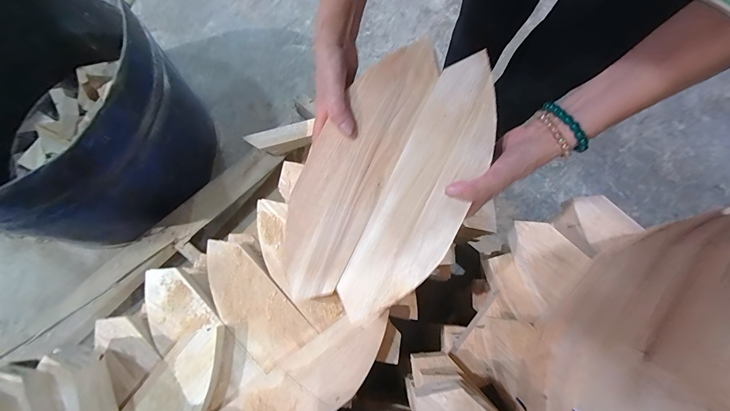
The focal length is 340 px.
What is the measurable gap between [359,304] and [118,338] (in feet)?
1.302

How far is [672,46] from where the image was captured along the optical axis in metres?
0.303

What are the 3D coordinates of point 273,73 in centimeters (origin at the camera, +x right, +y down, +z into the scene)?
(-28.3, -40.9, 107.1)

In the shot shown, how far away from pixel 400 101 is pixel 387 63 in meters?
0.045

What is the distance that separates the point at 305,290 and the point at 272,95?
826 millimetres

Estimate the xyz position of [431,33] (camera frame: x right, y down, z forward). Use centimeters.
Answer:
(21.7, -56.2, 112.7)

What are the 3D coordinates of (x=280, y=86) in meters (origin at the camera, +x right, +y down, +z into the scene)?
(-0.260, -0.370, 1.067)

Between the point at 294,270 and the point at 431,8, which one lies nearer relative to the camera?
the point at 294,270

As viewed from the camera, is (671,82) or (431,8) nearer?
(671,82)

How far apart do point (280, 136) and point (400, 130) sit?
56.0cm

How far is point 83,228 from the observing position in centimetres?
74.0

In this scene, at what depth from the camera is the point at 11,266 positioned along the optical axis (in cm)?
89.7

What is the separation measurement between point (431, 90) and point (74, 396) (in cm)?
57.2

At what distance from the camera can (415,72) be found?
0.397 metres

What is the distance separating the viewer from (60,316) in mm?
784

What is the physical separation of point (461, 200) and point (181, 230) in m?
0.742

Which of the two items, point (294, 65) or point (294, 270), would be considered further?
point (294, 65)

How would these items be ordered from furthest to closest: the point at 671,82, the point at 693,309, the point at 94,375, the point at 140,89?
the point at 140,89, the point at 94,375, the point at 671,82, the point at 693,309

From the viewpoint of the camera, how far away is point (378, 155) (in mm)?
397

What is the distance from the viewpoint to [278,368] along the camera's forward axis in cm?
49.3

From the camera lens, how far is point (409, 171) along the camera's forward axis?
0.394 m

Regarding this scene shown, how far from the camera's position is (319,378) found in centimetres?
48.5

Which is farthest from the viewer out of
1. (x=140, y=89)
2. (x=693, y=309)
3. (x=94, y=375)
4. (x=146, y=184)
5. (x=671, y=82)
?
(x=140, y=89)
